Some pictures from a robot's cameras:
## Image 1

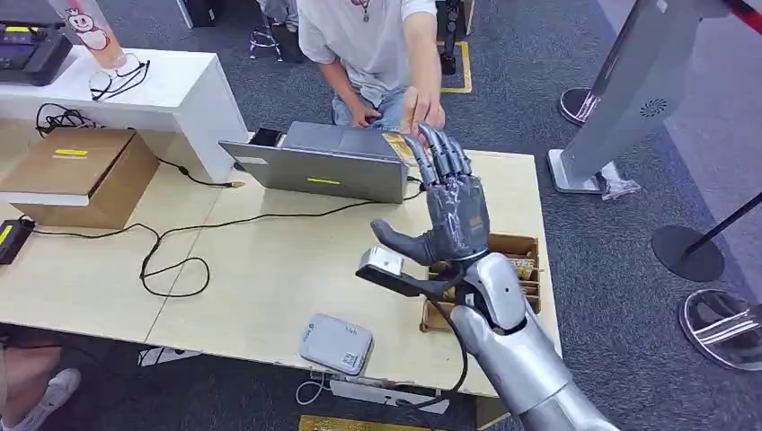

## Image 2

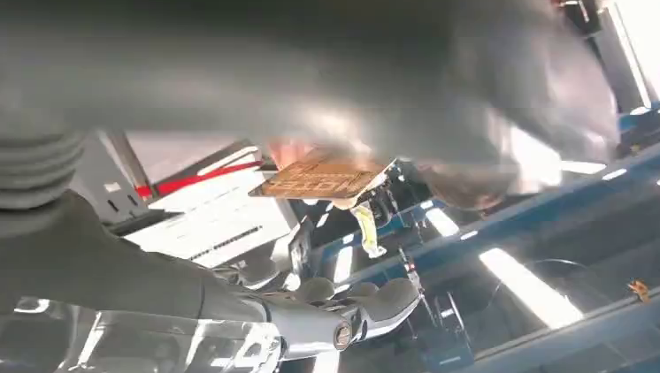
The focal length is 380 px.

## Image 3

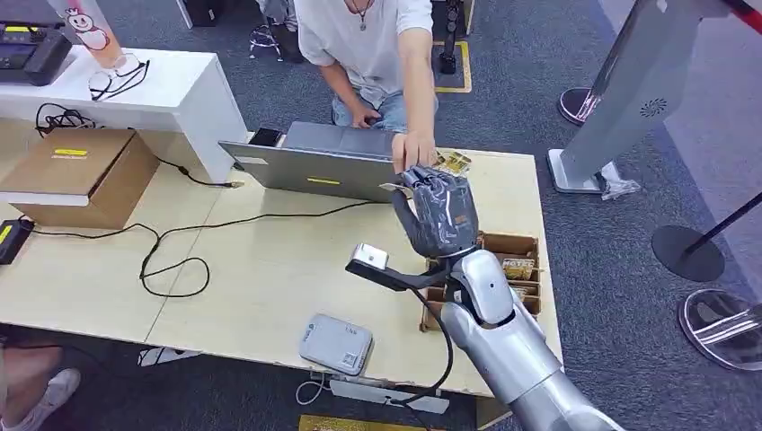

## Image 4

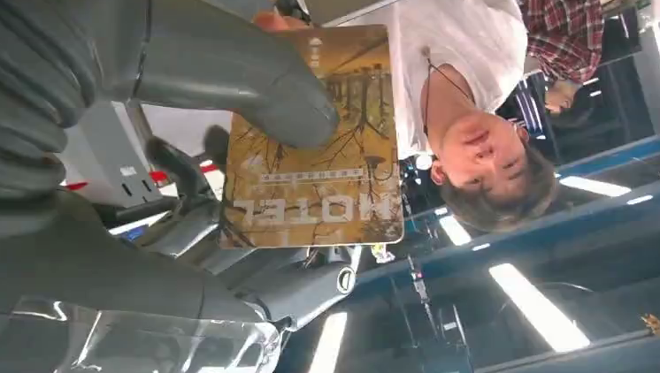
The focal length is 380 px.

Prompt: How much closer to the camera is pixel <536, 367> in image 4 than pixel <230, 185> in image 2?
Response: 383 cm

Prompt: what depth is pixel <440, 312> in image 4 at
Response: 211 cm

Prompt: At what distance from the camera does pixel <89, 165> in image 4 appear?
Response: 118 cm

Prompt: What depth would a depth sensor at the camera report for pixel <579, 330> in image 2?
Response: 205 cm

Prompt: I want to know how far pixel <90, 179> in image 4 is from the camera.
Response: 119 cm

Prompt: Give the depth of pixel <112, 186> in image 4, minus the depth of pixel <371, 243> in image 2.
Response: -86 cm

